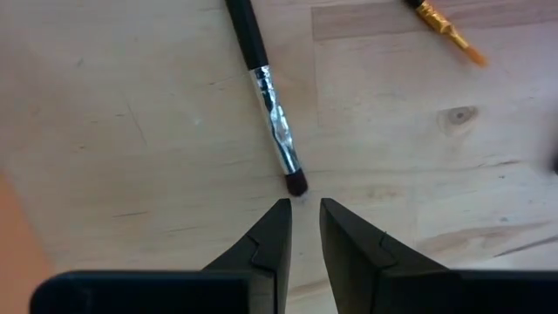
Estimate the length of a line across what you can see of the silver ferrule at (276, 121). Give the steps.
Actual span ≈ 4.1 cm
Edge pixels: (259, 67), (293, 171)
Span in pixels = √((293 - 259)² + (171 - 67)²) = 109 px
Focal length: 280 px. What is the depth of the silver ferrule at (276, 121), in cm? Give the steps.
Depth = focal length · actual span / span in pixels = 280 · 4.1 / 109 = 10.5 cm
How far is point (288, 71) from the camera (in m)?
0.102
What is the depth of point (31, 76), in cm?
8.6
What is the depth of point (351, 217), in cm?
8.6
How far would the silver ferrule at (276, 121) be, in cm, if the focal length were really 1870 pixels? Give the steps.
Depth = focal length · actual span / span in pixels = 1870 · 4.1 / 109 = 70.3 cm
